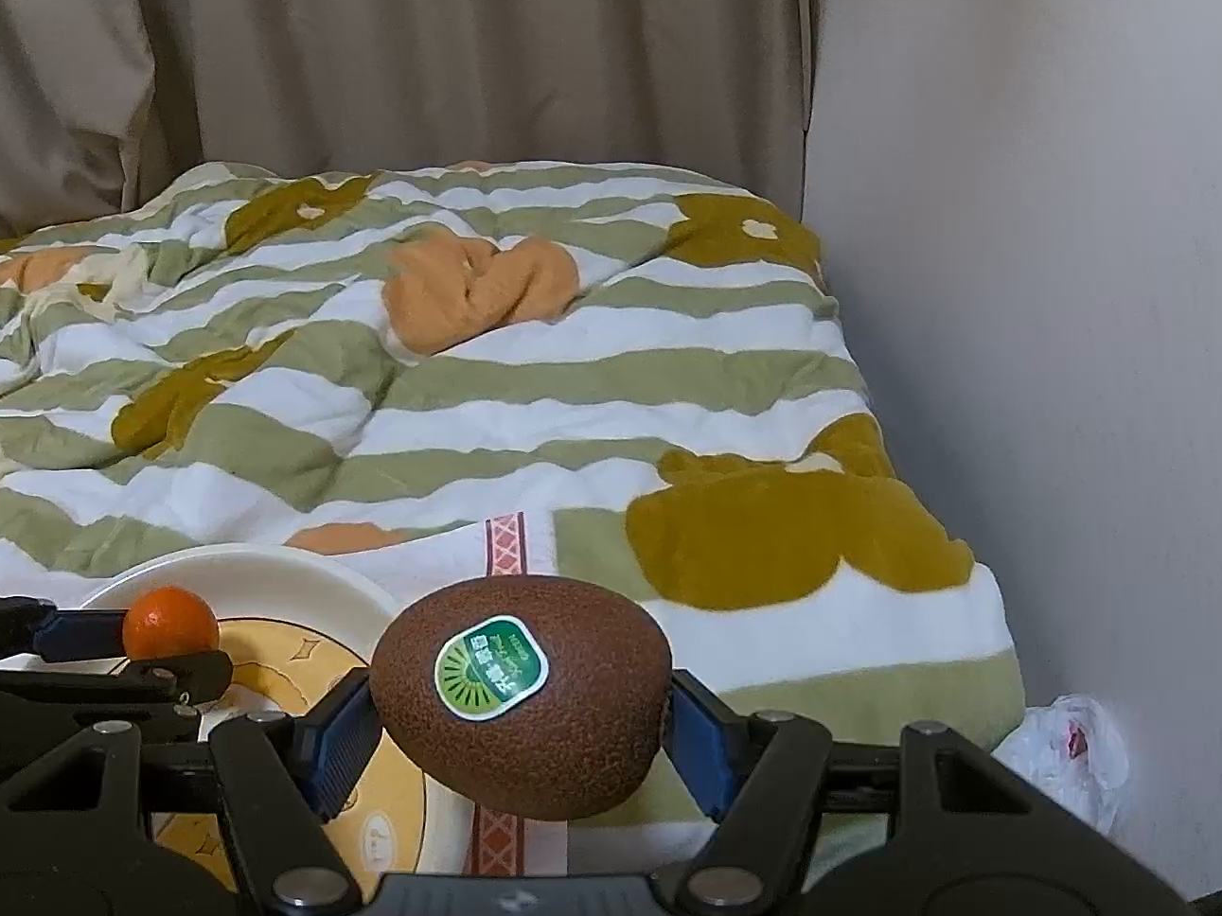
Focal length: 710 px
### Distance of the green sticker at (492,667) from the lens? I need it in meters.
0.115 meters.

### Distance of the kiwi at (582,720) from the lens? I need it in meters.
0.111 meters.

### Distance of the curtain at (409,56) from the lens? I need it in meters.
1.034 meters.

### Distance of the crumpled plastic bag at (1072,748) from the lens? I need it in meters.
0.432 meters.

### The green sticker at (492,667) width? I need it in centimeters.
1.9 centimeters.

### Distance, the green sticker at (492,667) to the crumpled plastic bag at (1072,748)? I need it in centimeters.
59.7 centimeters.

